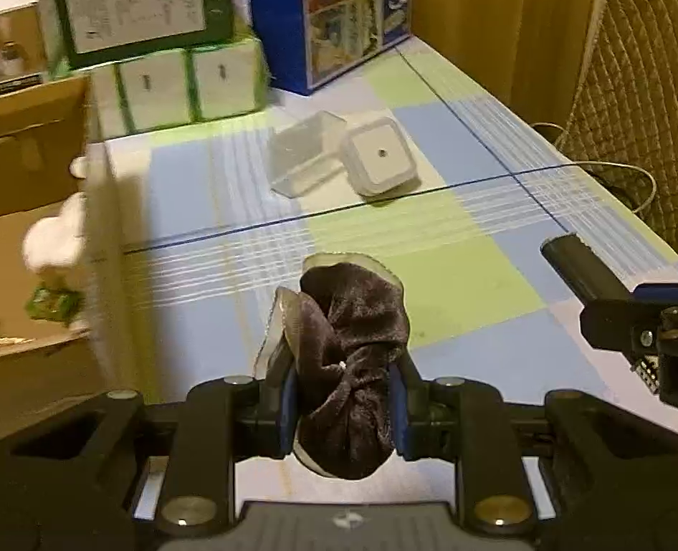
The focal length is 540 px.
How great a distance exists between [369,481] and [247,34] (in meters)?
0.53

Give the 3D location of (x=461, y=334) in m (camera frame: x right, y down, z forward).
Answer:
(0.089, 0.044, 0.383)

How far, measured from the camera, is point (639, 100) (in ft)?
2.79

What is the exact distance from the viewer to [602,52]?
901 millimetres

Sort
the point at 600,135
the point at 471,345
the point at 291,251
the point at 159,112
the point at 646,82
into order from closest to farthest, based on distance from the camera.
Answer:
the point at 471,345 → the point at 291,251 → the point at 159,112 → the point at 646,82 → the point at 600,135

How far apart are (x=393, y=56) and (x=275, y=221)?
433 mm

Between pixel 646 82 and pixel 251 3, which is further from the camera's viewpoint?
pixel 646 82

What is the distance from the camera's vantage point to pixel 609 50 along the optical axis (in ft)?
2.89

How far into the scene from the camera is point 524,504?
0.06 meters

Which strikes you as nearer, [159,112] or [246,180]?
[246,180]

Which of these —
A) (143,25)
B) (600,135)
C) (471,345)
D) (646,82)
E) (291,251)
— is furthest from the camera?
(600,135)

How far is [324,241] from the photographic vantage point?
46.6 centimetres

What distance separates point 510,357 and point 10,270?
432 millimetres

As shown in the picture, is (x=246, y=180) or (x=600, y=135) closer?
(x=246, y=180)

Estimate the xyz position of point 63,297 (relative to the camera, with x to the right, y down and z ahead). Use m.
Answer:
(-0.218, 0.021, 0.386)

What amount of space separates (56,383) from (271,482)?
0.14 m

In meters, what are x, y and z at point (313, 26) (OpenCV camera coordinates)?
(-0.033, -0.310, 0.617)

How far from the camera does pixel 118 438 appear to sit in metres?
0.08

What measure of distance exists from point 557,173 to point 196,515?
0.56 m

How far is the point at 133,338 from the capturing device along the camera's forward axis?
36.8 centimetres

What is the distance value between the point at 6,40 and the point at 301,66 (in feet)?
1.23

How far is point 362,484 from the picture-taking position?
11.76 inches

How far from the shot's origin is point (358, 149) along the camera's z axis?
1.586 ft
